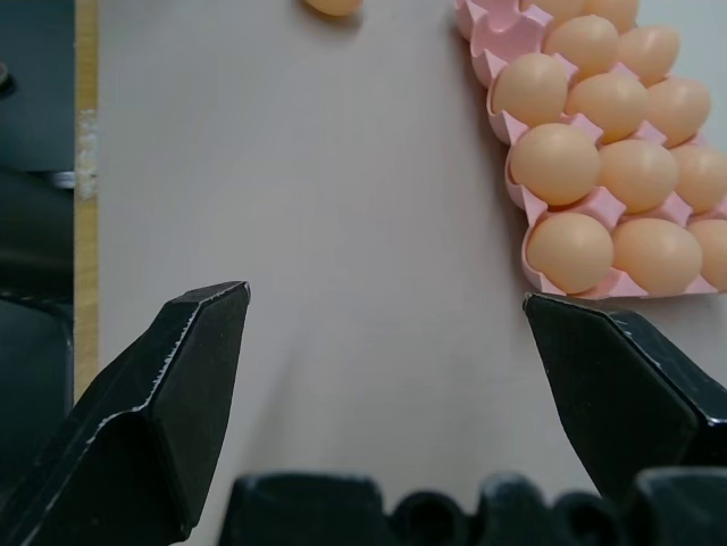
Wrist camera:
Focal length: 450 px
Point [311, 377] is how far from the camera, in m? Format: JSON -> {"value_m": 0.184}
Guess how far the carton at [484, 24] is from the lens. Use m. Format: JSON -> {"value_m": 0.280}
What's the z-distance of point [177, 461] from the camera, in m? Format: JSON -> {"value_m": 0.061}
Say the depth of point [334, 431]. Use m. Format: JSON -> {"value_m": 0.177}
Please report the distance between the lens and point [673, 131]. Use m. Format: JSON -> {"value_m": 0.264}
